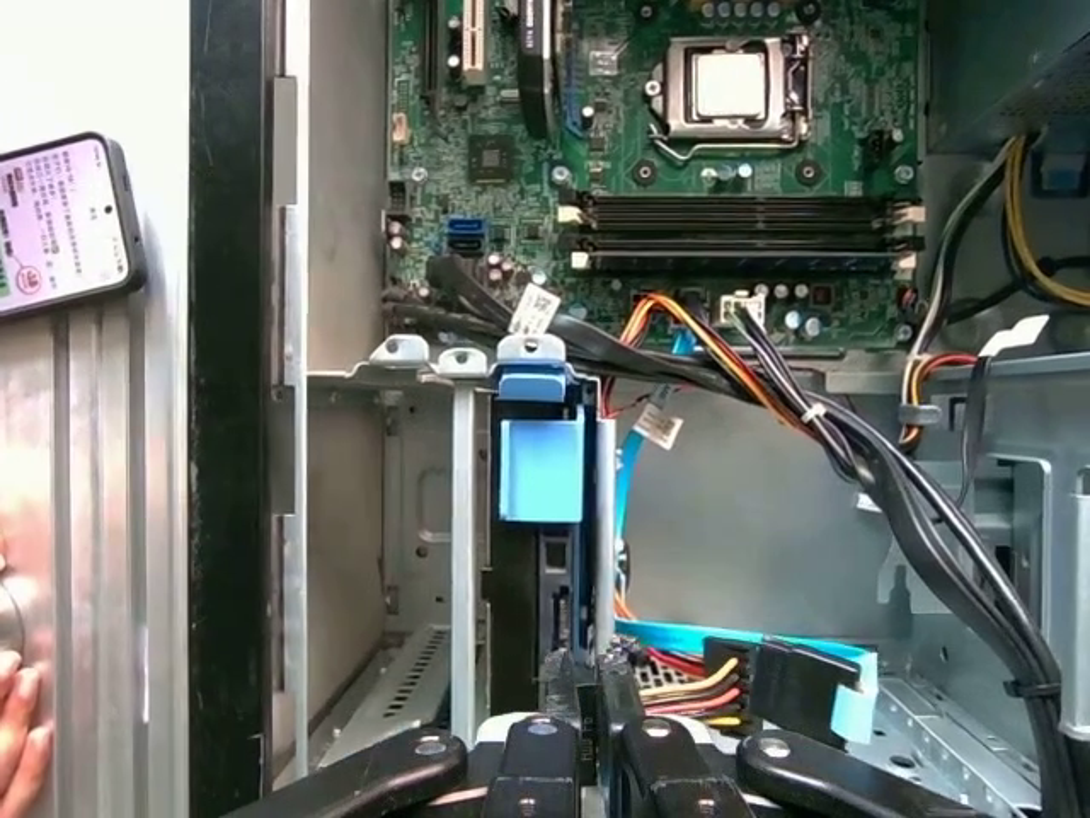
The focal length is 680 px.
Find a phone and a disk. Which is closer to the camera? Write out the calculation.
Phone: pixel (58, 220), depth ~ 32.6 cm
Disk: pixel (542, 460), depth ~ 17.3 cm
Compare the depths: 17.3 < 32.6
Answer: disk
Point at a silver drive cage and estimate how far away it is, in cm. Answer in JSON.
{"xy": [465, 546], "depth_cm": 17.7}
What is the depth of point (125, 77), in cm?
33.4
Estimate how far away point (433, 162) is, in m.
0.313
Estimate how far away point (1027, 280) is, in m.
0.276
